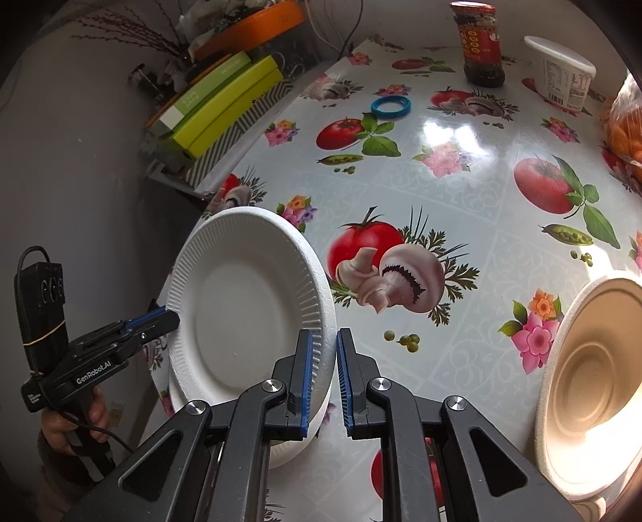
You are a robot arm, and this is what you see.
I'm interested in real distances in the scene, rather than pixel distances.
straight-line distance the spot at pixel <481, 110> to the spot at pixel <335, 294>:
28.4 cm
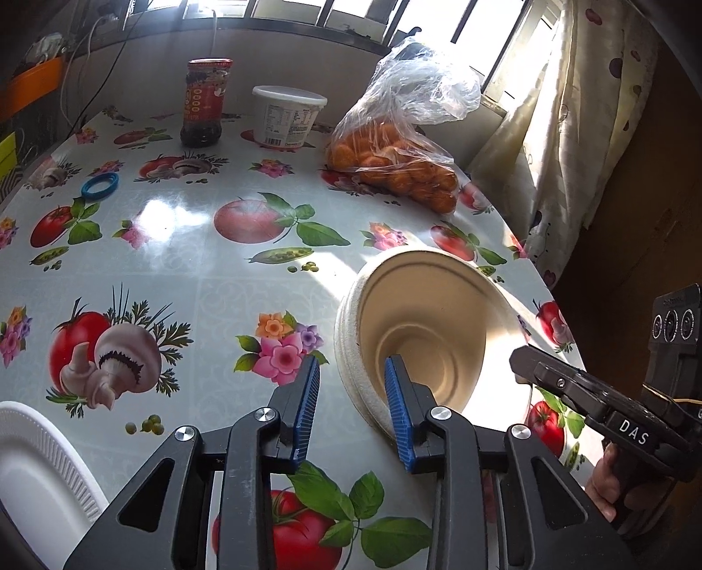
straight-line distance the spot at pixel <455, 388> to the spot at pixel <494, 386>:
2.9 cm
